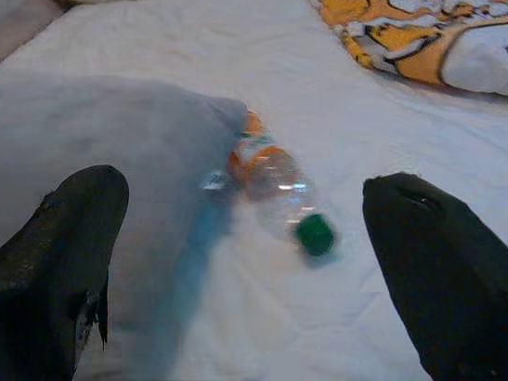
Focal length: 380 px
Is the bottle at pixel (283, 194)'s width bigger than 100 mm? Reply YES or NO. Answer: NO.
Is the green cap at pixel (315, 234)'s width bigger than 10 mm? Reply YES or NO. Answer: YES.
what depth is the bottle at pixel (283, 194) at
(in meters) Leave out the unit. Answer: 0.358
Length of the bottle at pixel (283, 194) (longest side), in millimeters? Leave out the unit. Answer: 131
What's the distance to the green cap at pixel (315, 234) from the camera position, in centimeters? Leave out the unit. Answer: 29.7
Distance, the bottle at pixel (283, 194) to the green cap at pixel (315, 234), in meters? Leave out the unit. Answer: 0.068
